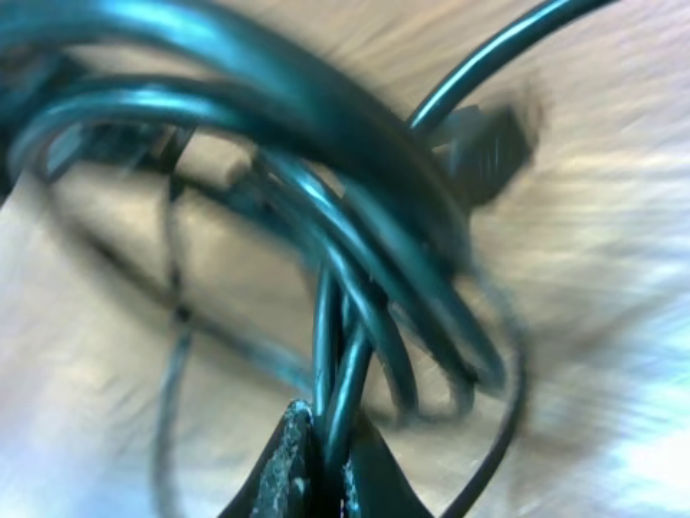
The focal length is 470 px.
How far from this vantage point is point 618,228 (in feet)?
0.563

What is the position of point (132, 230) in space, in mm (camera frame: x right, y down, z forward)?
(-213, -28, 465)

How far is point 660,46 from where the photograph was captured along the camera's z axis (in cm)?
18.7

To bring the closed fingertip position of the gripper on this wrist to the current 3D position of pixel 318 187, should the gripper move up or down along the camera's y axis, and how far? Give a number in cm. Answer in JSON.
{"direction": "up", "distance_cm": 4.6}

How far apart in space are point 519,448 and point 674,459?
0.046m

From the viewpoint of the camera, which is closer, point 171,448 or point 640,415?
point 640,415

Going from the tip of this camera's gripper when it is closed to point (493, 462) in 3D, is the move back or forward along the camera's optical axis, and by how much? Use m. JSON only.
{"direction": "forward", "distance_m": 0.075}

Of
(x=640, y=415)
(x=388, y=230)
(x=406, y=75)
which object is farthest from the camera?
(x=406, y=75)

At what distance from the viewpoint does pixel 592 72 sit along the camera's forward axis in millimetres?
202

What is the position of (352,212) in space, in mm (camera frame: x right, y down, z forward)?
(1, -8, 77)

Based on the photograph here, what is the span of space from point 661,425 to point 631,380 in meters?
0.015

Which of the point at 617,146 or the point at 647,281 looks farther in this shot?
the point at 617,146

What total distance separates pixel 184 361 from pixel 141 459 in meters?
0.070

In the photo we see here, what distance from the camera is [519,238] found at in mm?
195

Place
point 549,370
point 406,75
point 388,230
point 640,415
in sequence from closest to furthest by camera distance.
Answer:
point 388,230 → point 640,415 → point 549,370 → point 406,75

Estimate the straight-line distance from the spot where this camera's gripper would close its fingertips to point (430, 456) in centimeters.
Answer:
10.6

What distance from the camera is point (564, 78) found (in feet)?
0.690

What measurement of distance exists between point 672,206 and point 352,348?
143mm

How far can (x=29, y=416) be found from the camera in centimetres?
46.4

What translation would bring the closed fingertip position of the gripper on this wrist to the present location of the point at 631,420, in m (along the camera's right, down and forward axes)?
(0.092, 0.017, 0.053)

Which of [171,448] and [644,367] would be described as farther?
[171,448]

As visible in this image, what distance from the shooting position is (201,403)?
291 millimetres

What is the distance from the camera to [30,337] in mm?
552

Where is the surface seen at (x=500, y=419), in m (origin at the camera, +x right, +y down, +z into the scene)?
(0.058, 0.059, 0.173)

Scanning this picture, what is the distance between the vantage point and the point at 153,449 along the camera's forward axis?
30.7cm

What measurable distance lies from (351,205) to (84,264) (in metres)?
0.537

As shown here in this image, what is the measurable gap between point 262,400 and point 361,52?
0.780ft
